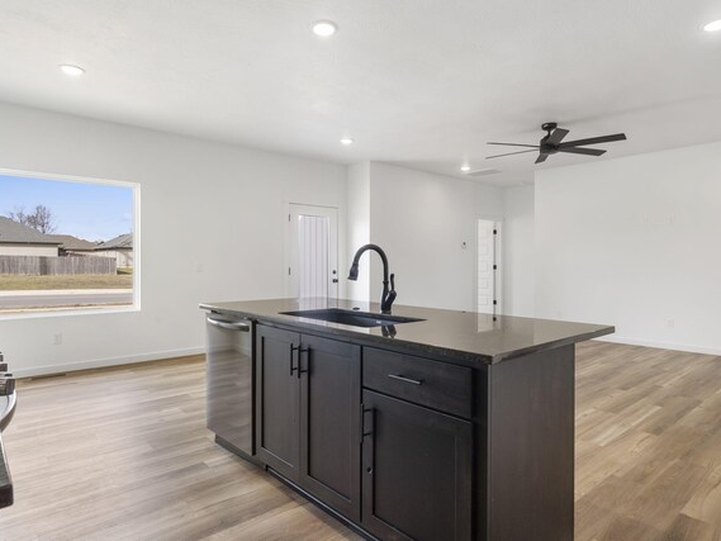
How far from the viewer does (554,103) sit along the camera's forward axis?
4241 millimetres

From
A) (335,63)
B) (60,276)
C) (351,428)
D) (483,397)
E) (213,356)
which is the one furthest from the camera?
(60,276)

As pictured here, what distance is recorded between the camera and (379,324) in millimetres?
2459

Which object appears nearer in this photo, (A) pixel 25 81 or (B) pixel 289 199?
(A) pixel 25 81

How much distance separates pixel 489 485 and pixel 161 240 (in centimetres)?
474

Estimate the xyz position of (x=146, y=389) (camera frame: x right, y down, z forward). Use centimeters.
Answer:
(-191, 106, 405)

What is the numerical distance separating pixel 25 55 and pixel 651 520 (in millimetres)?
4738

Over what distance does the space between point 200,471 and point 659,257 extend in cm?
622

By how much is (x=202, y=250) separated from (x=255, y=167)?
1.33 m

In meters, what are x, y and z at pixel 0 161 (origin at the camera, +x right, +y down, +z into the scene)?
(-3.37, -1.02, 4.26)

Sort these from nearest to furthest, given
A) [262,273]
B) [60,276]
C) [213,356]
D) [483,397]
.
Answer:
1. [483,397]
2. [213,356]
3. [60,276]
4. [262,273]

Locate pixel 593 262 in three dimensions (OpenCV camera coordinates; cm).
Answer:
(346, -11, 677)

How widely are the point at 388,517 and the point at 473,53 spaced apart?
9.81ft

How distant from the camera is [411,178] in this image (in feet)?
23.8

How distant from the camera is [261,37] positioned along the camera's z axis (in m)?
3.01

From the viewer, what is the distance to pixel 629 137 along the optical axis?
539 cm

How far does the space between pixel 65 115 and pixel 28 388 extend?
268 cm

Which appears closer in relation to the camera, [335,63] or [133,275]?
[335,63]

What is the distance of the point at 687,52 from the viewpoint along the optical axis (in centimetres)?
321

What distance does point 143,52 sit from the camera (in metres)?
3.21

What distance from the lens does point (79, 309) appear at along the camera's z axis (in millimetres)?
4882

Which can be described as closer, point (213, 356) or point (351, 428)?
point (351, 428)

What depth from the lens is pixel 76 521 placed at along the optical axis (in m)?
2.04
